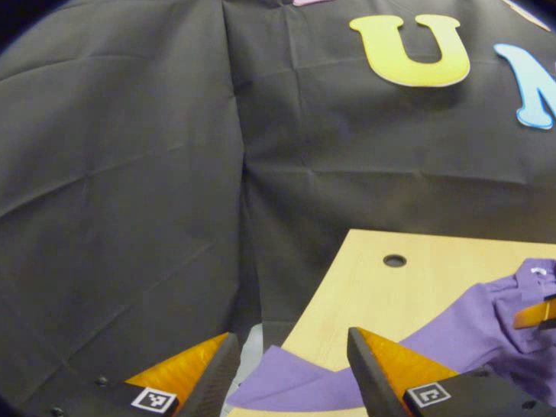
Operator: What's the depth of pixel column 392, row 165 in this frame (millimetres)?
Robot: 653 millimetres
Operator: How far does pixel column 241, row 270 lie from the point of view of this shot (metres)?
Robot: 0.945 metres
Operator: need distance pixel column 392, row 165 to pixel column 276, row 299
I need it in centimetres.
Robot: 82.5 centimetres
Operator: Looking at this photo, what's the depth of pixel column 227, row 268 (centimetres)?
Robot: 87.8 centimetres
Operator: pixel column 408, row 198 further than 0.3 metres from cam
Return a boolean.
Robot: true
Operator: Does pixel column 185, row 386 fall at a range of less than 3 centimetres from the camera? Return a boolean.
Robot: false
